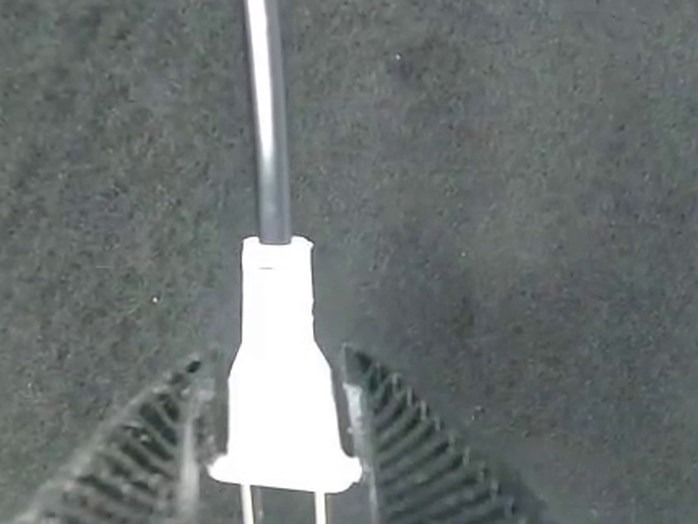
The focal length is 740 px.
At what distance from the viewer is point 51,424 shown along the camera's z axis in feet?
0.59

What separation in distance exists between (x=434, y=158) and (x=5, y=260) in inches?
4.37

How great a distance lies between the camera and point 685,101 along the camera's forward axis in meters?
0.22

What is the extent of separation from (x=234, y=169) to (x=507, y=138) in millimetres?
75

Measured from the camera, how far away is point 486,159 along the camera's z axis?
0.667 feet

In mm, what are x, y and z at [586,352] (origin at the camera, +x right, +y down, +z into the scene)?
(70, 27, 219)

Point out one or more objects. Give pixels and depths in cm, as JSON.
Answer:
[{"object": "white two-prong plug", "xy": [280, 399], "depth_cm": 12.1}]

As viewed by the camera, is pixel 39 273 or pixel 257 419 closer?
pixel 257 419

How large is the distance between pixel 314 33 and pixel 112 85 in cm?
5.1

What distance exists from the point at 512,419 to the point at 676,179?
0.09 meters

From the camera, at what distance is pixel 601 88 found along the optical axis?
209 mm

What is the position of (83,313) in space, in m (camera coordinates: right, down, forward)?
(-0.065, 0.013, 0.180)

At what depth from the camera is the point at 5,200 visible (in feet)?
0.57

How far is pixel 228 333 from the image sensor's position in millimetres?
190

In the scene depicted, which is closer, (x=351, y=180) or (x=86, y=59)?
(x=86, y=59)

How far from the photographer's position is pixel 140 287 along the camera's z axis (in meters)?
0.18

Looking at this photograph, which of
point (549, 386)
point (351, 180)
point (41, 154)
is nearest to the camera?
point (41, 154)

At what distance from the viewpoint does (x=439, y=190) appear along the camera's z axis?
20.1 cm
